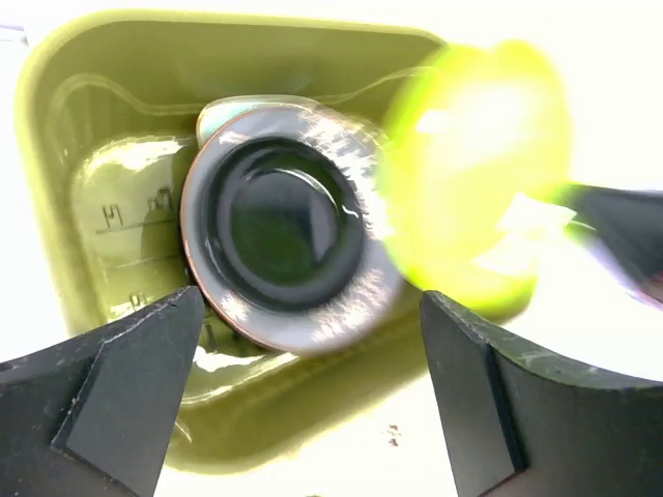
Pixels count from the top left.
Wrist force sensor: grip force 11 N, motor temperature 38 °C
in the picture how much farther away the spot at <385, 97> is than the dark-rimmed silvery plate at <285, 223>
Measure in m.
about 0.097 m
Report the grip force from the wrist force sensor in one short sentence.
The grip force is 11 N.
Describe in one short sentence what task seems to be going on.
Round dishes seem to be being moved into or out of a bin.
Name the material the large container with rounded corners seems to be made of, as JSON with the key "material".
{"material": "plastic"}
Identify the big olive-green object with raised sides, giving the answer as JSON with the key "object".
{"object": "bin"}
